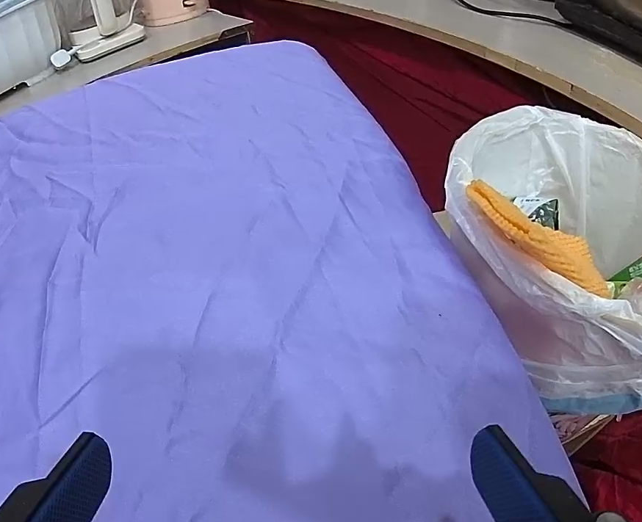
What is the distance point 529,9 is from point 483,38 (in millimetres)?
237

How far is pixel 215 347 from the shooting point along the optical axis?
244mm

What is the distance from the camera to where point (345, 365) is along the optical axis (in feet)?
0.776

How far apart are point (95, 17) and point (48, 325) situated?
0.702m

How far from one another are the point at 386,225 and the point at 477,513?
0.196m

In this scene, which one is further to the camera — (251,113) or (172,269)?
(251,113)

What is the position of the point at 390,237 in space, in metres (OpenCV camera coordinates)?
(0.047, -0.016, 0.303)

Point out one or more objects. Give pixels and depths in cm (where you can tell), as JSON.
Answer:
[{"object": "orange cloth", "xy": [529, 236], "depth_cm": 23.2}, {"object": "white plastic bag", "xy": [602, 265]}, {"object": "purple cloth", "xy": [169, 294], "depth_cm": 27.2}]

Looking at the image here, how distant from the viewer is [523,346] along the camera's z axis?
275mm

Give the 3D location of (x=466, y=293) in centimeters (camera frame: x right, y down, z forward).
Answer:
(9.1, 1.9, 27.0)

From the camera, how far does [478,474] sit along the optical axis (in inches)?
4.05

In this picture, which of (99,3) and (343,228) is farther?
(99,3)

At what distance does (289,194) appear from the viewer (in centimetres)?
33.7

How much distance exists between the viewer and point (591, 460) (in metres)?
0.623

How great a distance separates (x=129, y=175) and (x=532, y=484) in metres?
0.380

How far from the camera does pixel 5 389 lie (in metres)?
0.221

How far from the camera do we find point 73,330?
0.253 metres

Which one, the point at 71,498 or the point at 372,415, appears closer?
the point at 71,498
